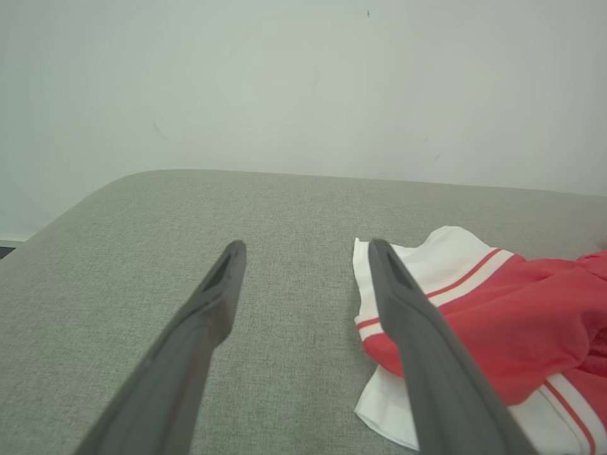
Operator: From where this photo was taken, how far away is point 33,71?
Robot: ~57.6 cm.
Operator: Estimate the camera's range to point 262,345.
Robot: ~21.3 cm.
Operator: How far back from the lens is point 98,229?
Robot: ~33.5 cm.
Operator: If you measured from the camera, how much farther would point 246,145 be than point 452,207?
Robot: ~24.4 cm.
Operator: What's the spatial distance between point 262,345 and point 98,229?
Robot: ~24.8 cm.
Operator: Now find how far point 452,207 is from point 159,65.
Robot: ~56.6 cm.
Operator: Guess how far point 489,148 is from the lens.
Robot: ~63.5 cm.
Operator: Report the depth value at point 159,65.
Robot: ~57.3 cm.
